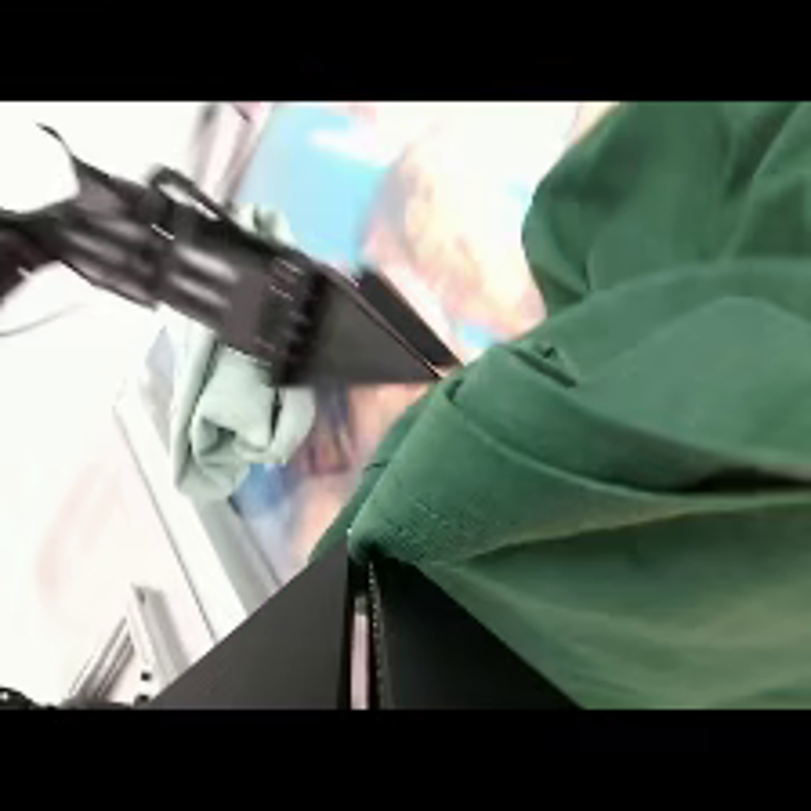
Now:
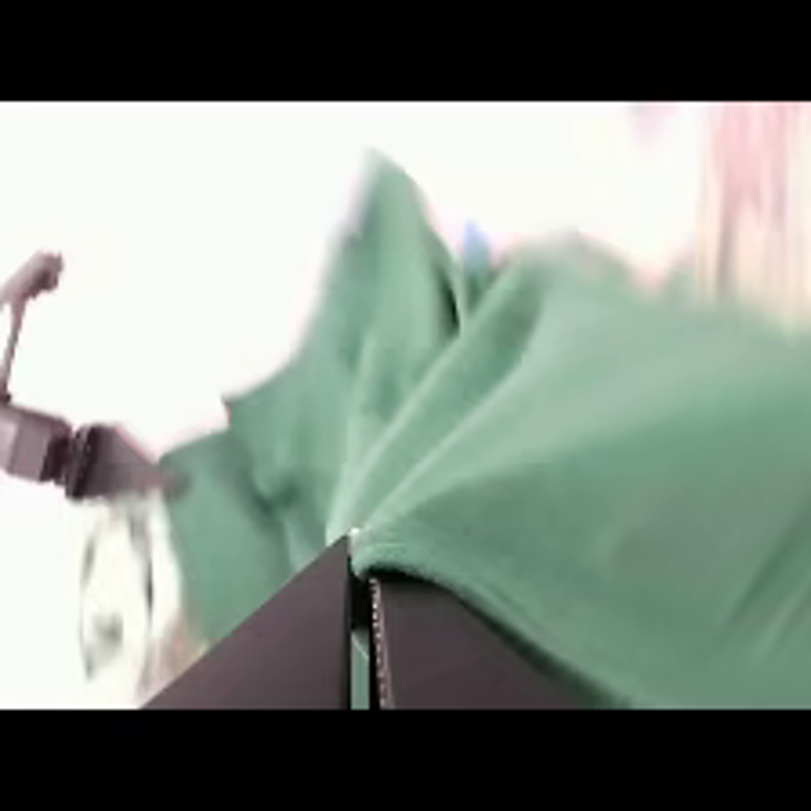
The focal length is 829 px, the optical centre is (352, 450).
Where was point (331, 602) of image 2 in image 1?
on the gripper
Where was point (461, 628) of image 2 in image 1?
on the gripper
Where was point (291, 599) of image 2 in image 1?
on the gripper
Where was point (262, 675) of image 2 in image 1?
on the gripper
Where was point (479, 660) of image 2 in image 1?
on the gripper
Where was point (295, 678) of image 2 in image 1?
on the gripper
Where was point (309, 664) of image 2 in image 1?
on the gripper
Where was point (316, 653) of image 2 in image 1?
on the gripper
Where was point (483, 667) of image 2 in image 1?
on the gripper
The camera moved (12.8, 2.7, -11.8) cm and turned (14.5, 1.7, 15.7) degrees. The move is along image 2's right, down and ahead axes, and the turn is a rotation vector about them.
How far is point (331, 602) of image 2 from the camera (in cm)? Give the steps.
Match in image 1: it moves with the camera, so can't triangulate
Depth ≈ 15.8 cm
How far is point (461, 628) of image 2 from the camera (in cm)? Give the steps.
Match in image 1: it moves with the camera, so can't triangulate
Depth ≈ 14.7 cm
